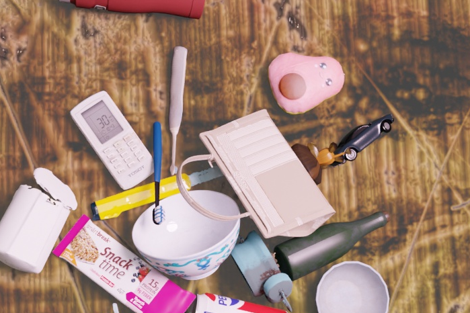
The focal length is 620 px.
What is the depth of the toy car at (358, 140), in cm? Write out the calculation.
Edge pixels: (330, 165), (392, 115)
Physical size parallel to the image plane ≈ 11.6 cm
Apparent size = √((392 - 330)² + (165 - 115)²) = 80 px
Depth = focal length × physical size / apparent size = 620 × 11.6 / 80 = 89.9 cm
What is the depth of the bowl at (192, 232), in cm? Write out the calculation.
Edge pixels: (131, 234), (239, 234)
Physical size parallel to the image plane ≈ 14.4 cm
Apparent size = 239 - 131 = 108 px
Depth = focal length × physical size / apparent size = 620 × 14.4 / 108 = 82.7 cm
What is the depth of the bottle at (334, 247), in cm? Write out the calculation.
Edge pixels: (278, 266), (387, 216)
Physical size parallel to the image plane ≈ 17.0 cm
Apparent size = √((387 - 278)² + (266 - 216)²) = 120 px
Depth = focal length × physical size / apparent size = 620 × 17.0 / 120 = 87.8 cm
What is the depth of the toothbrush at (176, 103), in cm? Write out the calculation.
Edge pixels: (180, 46), (170, 175)
Physical size parallel to the image plane ≈ 18.5 cm
Apparent size = √((180 - 170)² + (175 - 46)²) = 129 px
Depth = focal length × physical size / apparent size = 620 × 18.5 / 129 = 88.9 cm
